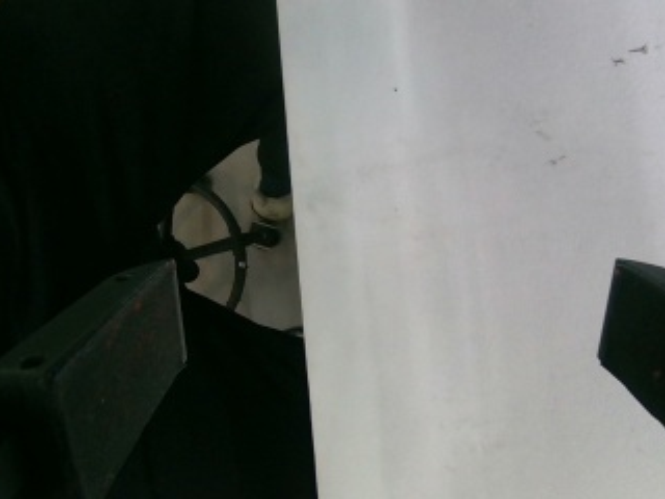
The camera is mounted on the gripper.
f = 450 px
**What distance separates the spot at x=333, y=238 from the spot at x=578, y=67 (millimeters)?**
I'd say 135mm.

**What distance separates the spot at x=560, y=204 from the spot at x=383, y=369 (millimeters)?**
I'd say 109mm.

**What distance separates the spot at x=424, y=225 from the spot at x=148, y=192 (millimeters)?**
I'd say 252mm.

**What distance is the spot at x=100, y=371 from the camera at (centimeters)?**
I'd estimate 6.6cm.

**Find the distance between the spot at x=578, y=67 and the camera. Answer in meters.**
Maybe 0.196m.

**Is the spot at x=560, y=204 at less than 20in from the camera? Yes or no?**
yes

